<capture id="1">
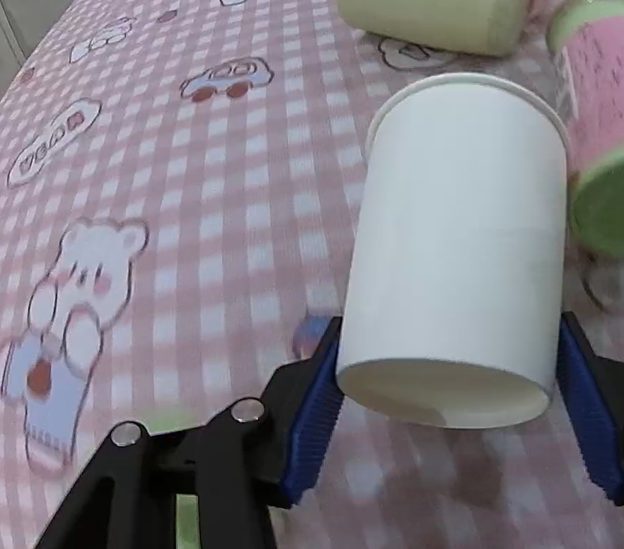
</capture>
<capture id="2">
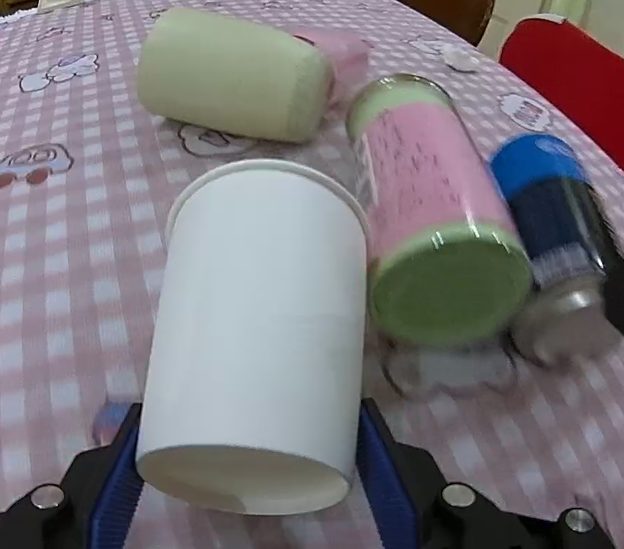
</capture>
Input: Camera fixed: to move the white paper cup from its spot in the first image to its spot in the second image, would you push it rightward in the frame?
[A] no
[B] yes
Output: [A] no
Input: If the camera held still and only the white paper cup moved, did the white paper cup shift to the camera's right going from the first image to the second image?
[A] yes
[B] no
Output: [B] no
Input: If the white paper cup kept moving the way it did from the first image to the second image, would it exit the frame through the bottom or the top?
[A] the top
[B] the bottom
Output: [B] the bottom
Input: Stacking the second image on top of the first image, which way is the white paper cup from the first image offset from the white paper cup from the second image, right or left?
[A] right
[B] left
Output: [A] right
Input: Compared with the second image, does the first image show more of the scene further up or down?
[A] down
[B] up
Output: [A] down
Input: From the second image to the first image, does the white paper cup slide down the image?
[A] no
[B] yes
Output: [A] no
